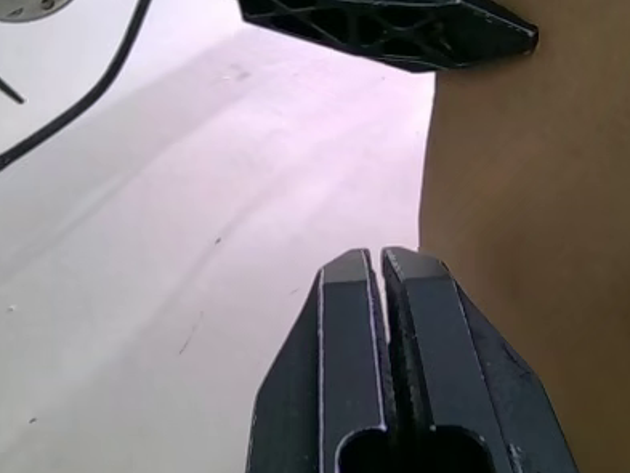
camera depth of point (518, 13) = 0.127 m
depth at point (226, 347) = 0.241 m
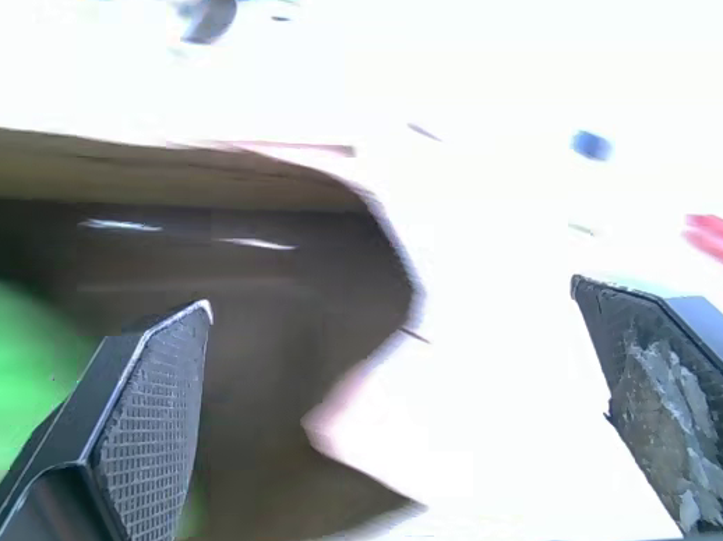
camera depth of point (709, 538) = 0.054 m
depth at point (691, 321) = 0.074 m
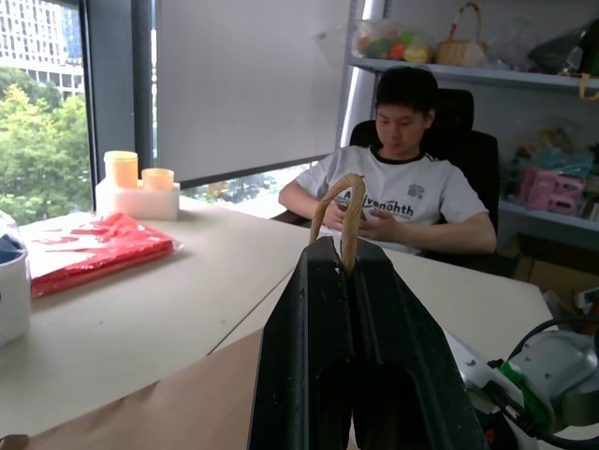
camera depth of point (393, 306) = 0.066 m
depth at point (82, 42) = 1.003 m
